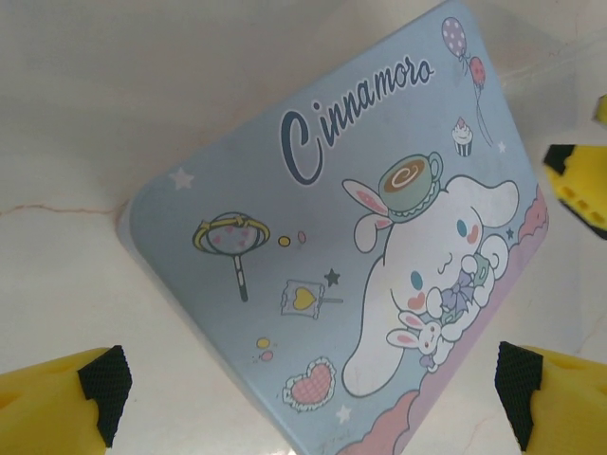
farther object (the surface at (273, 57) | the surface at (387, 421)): the surface at (273, 57)
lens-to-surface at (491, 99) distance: 0.171 m
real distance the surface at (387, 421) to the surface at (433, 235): 0.069 m
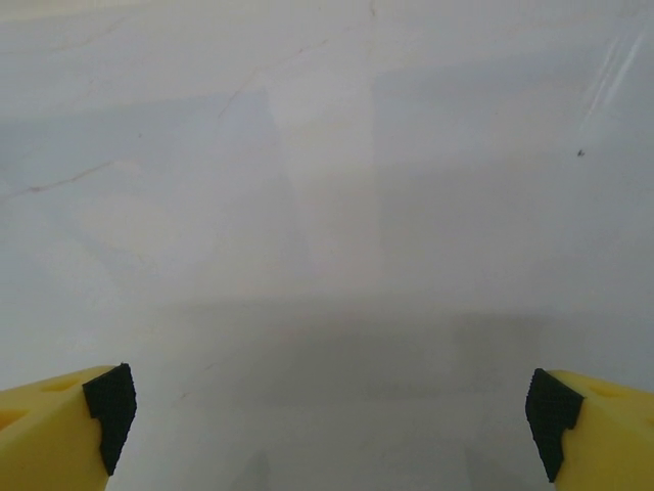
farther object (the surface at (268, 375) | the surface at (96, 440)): the surface at (268, 375)
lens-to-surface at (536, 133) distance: 0.200 m
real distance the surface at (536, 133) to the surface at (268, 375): 0.173 m
